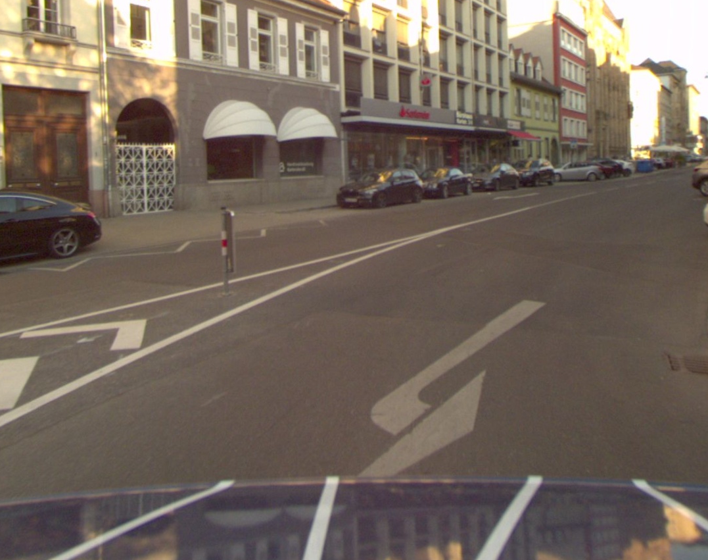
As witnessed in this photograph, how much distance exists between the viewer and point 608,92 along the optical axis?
250 feet

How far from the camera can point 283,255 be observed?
38.0 feet

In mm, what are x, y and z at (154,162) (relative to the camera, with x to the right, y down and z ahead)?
(-6414, -3769, 18657)

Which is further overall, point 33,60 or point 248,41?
point 248,41

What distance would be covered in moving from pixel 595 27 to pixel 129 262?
237 ft

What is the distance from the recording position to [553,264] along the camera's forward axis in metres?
9.74

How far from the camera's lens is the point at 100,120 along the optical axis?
654 inches

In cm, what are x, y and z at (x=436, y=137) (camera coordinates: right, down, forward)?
(495, -860, 3519)

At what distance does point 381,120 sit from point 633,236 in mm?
16806

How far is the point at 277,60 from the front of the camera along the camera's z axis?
2275cm

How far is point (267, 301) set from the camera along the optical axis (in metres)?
7.72

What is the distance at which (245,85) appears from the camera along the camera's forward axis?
21386 millimetres

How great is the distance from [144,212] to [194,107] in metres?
4.02

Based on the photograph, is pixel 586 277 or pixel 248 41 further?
pixel 248 41

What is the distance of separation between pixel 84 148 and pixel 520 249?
12.5m

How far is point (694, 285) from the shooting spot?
8361mm

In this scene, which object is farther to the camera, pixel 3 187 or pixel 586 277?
pixel 3 187

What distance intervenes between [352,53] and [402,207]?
374 inches

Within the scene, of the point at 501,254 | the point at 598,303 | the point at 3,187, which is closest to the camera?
the point at 598,303

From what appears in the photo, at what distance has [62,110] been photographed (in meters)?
17.3

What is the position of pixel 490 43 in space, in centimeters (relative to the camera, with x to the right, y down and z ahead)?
(1029, -1777, 4305)

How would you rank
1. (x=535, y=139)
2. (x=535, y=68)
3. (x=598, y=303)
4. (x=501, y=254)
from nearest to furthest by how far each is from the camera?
(x=598, y=303) < (x=501, y=254) < (x=535, y=139) < (x=535, y=68)

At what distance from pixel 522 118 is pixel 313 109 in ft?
94.8
